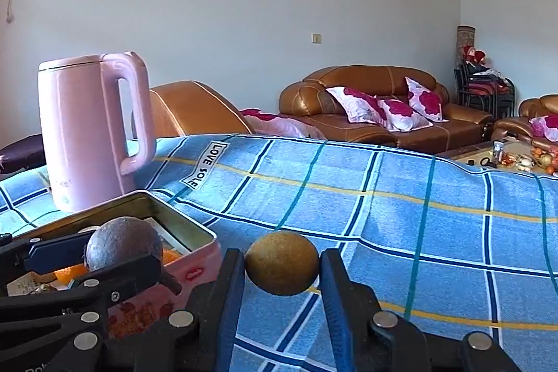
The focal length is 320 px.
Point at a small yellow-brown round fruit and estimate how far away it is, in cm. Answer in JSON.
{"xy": [282, 270], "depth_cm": 11.4}
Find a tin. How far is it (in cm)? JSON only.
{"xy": [191, 234], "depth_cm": 29.3}
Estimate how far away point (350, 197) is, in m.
0.379
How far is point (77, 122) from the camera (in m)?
0.363
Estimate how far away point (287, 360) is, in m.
0.189
